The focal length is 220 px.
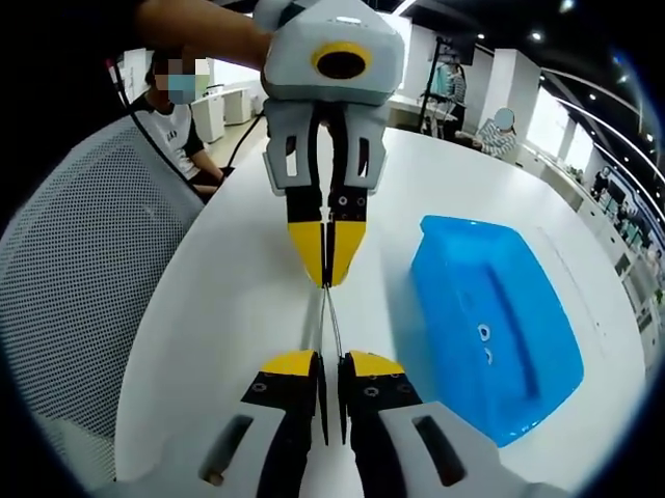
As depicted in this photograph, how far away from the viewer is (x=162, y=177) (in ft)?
0.603

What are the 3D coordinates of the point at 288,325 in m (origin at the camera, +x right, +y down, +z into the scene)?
(-0.032, 0.050, 0.146)

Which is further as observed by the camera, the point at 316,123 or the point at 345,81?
the point at 316,123

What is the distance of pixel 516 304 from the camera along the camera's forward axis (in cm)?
15.4

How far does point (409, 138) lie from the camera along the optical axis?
1.736 feet

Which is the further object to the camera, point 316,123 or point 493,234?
point 493,234

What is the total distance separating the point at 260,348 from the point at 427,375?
115mm

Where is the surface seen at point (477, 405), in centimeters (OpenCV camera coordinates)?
(7.3, 7.7, 7.4)

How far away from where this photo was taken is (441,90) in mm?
1221

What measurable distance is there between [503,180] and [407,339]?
0.558 metres

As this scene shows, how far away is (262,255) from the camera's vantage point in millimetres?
189

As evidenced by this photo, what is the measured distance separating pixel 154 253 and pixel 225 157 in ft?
8.270

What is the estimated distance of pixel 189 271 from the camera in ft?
0.553

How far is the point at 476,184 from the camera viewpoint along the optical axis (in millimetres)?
364

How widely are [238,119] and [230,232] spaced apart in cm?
408.0

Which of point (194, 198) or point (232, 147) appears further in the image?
point (232, 147)

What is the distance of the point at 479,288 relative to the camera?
0.176 metres

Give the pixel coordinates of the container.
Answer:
(458,271)
